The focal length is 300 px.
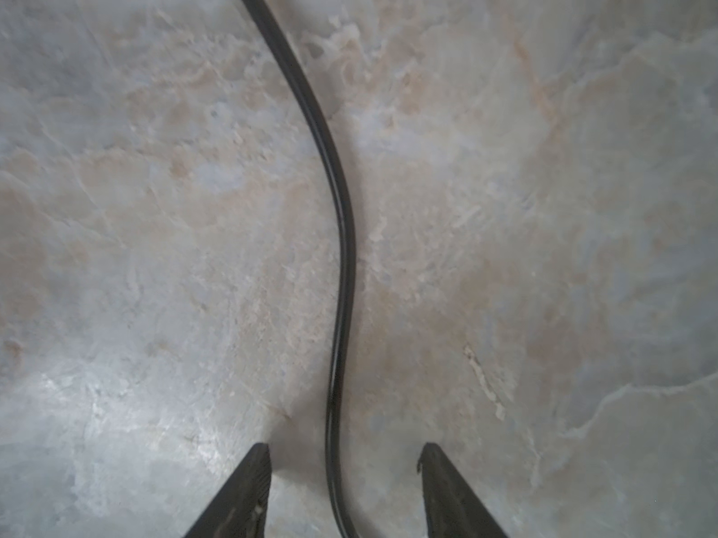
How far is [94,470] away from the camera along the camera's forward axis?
9.1cm

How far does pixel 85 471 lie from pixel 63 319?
4.8 cm

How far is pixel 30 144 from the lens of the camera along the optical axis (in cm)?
8.3

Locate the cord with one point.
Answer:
(343,234)

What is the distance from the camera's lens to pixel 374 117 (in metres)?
0.092

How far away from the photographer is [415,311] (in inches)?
3.84

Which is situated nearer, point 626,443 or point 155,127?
point 155,127

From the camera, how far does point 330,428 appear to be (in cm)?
9.5

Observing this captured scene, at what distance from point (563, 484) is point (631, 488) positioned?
0.082ft

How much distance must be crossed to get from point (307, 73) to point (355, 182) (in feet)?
0.104

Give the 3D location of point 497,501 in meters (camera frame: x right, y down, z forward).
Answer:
(0.049, 0.076, 0.105)

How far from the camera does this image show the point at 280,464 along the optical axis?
97 mm

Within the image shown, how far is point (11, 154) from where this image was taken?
0.271 ft

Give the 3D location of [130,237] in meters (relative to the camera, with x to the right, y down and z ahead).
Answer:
(-0.069, -0.009, 0.087)

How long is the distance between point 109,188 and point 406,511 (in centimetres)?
13.6

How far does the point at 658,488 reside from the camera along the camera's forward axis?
0.110 m
